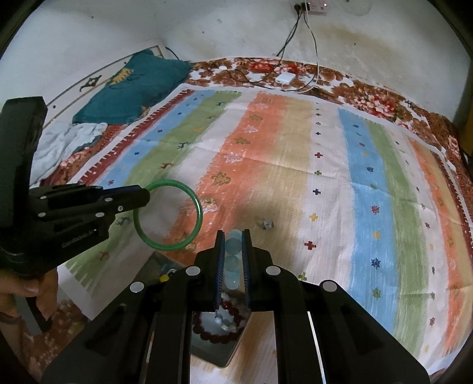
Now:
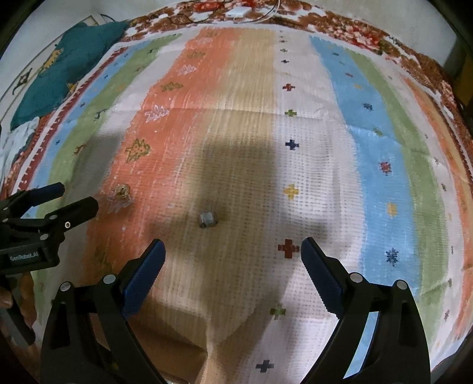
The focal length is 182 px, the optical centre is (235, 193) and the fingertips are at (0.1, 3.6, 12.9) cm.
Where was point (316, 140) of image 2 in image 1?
[330, 190]
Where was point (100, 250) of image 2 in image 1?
[187, 234]
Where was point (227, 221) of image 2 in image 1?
[277, 228]
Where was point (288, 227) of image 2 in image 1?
[310, 235]
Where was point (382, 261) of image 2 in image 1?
[367, 264]
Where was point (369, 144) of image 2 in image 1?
[365, 194]
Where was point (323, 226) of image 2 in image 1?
[330, 237]
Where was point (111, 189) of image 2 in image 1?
[200, 199]
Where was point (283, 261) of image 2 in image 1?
[306, 251]
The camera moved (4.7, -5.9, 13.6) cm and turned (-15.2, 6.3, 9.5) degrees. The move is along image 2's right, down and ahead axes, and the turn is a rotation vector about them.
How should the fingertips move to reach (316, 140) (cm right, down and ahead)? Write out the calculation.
Match in image 1: (330, 190)
Lens distortion: too large to triangulate
Depth by eye ≈ 20.1 cm
Right of the camera ≈ 9.8 cm
Down from the camera ≈ -6.5 cm
From the fingertips = (right, down, depth) - fingertips = (9.8, -6.5, 20.1) - (0.1, 3.6, 12.9) = (9.7, -10.1, 7.2) cm
Would the fingertips close on that exact spot? no
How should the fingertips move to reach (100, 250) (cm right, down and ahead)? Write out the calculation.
Match in image 1: (187, 234)
Lens distortion: too large to triangulate
Depth by eye ≈ 15.9 cm
Right of the camera ≈ -15.5 cm
Down from the camera ≈ 6.5 cm
From the fingertips = (right, down, depth) - fingertips = (-15.5, 6.5, 15.9) - (0.1, 3.6, 12.9) = (-15.6, 2.9, 3.0) cm
Would the fingertips close on that exact spot? no
